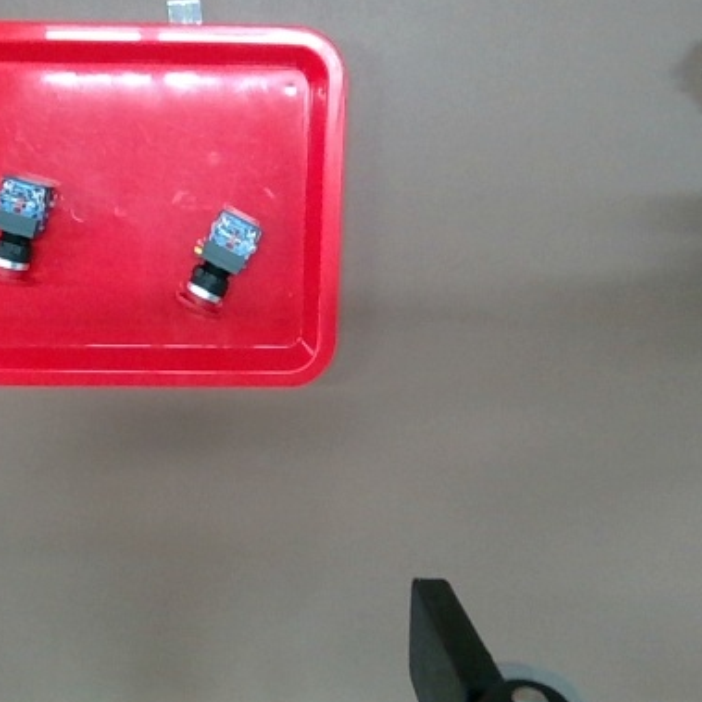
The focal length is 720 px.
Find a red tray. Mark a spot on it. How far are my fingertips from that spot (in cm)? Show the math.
Where the fingertips would meet: at (201, 594), depth ~ 16.4 cm
Red tray: at (160, 125), depth ~ 53.5 cm
Forward = object depth - fingertip depth = 53.5 - 16.4 = 37.1 cm
Right of the fingertips ~ -5.4 cm
Down from the fingertips ~ -21.0 cm
Total distance = sqrt(forward**2 + right**2 + down**2) = sqrt(37.1**2 + (-5.4)**2 + (-21.0)**2) = 43.0 cm
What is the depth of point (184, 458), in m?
0.599
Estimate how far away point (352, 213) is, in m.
0.556
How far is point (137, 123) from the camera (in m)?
0.535
